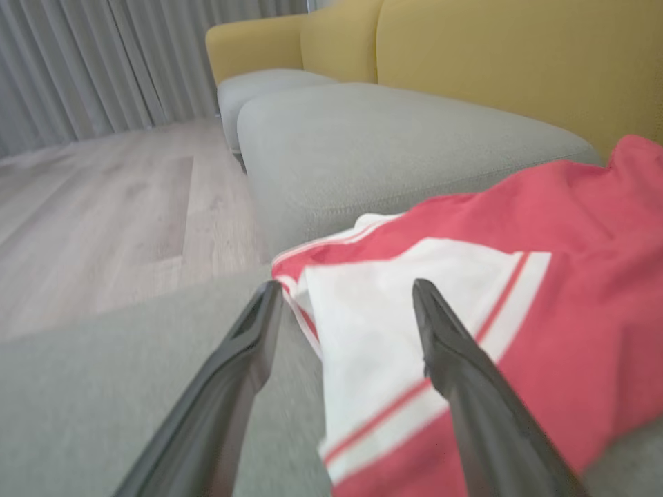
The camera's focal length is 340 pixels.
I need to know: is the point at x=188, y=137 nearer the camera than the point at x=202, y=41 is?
yes
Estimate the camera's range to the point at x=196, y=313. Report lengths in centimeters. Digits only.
23.0
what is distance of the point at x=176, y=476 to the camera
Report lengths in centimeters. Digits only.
5.2
